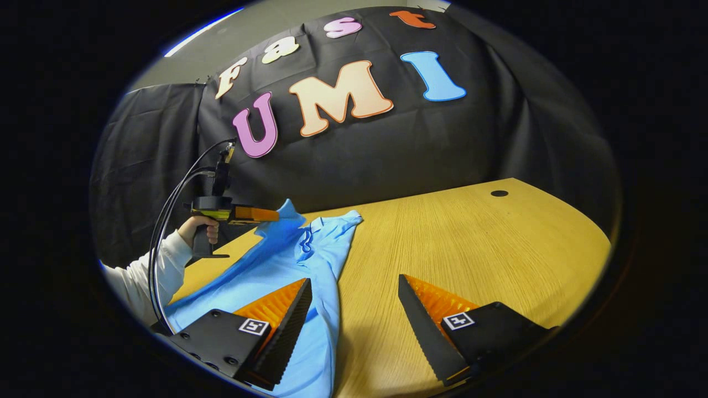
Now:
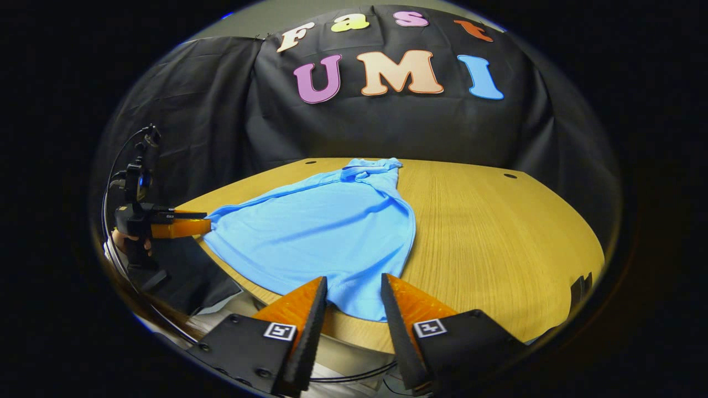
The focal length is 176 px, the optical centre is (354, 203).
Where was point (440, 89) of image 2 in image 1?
[389, 105]
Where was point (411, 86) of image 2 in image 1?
[355, 111]
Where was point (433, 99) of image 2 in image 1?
[384, 120]
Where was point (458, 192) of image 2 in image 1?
[433, 267]
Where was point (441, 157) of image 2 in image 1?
[412, 189]
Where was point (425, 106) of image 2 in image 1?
[376, 132]
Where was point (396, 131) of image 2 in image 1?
[351, 171]
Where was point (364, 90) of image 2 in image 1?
[303, 131]
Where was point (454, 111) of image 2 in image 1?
[412, 129]
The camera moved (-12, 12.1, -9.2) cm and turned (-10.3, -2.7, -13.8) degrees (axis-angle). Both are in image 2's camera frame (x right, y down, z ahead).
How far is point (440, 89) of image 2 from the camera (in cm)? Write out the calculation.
In image 1: (389, 105)
Lens distortion: too large to triangulate
Depth by eye ≈ 52.2 cm
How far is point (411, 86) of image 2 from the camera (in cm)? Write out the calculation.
In image 1: (355, 111)
Lens distortion: too large to triangulate
Depth by eye ≈ 56.5 cm
